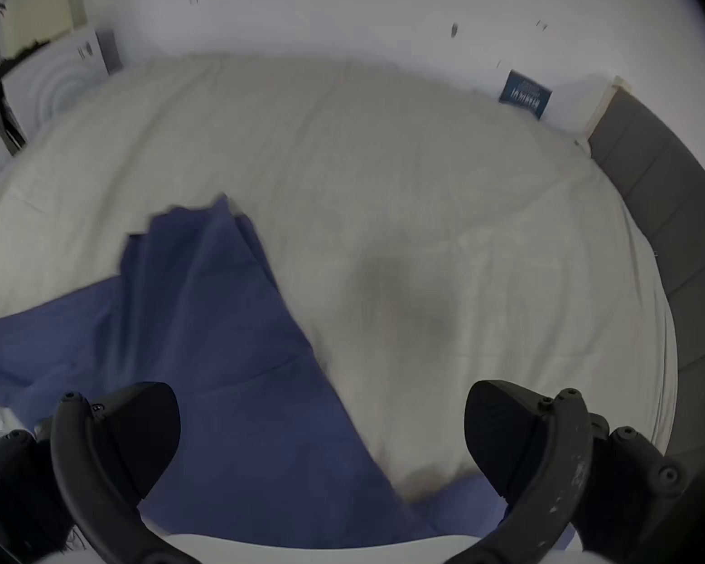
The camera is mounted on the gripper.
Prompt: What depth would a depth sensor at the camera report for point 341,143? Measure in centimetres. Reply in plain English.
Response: Estimated at 32.9 centimetres.

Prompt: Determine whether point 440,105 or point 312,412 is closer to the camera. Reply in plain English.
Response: That would be point 312,412.

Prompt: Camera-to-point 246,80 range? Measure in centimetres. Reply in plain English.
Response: Roughly 42.9 centimetres from the viewpoint.

